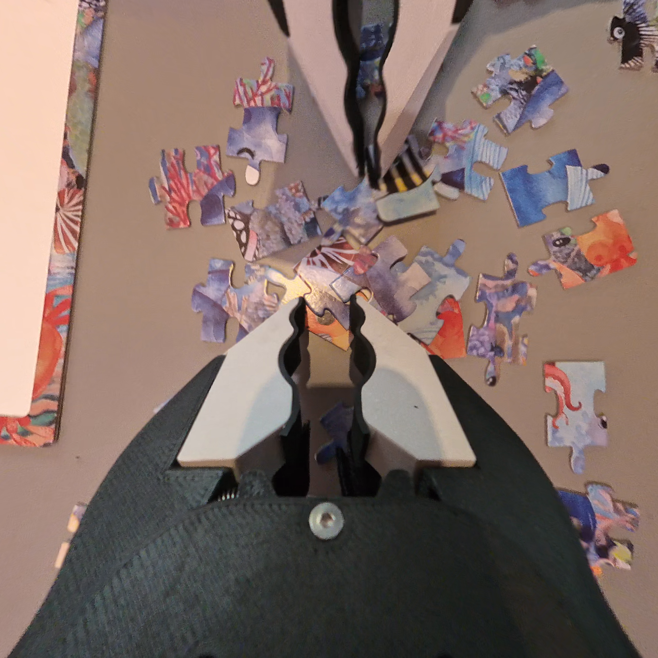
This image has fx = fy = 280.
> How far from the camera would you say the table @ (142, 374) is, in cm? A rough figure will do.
15 centimeters.
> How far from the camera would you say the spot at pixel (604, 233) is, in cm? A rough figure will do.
16 centimeters.
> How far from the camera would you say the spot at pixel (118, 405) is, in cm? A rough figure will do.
15 centimeters.
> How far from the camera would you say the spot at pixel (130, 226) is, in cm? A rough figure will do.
16 centimeters.
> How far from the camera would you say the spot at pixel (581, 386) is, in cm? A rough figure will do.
16 centimeters.
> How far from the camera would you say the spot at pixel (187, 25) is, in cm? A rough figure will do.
16 centimeters.
